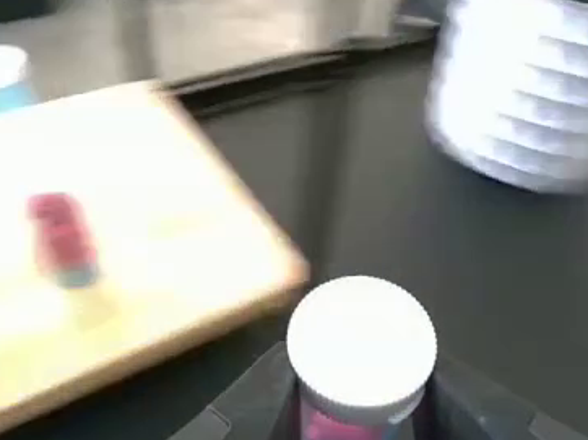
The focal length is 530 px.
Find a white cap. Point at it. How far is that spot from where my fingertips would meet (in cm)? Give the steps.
Where the fingertips would meet: at (357, 366), depth: about 11.0 cm
White cap: at (359, 336), depth: about 9.1 cm
Forward = object depth - fingertip depth = 9.1 - 11.0 = -1.9 cm
Right of the fingertips: about -0.1 cm
Down from the fingertips: about -0.8 cm
Straight-line distance = sqrt(forward^2 + right^2 + down^2) = sqrt((-1.9)^2 + (-0.1)^2 + (-0.8)^2) = 2.1 cm
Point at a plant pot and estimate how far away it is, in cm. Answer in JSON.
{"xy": [554, 67], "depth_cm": 30.7}
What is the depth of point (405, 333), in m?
0.092
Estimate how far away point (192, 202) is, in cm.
27.5
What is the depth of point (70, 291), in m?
0.230
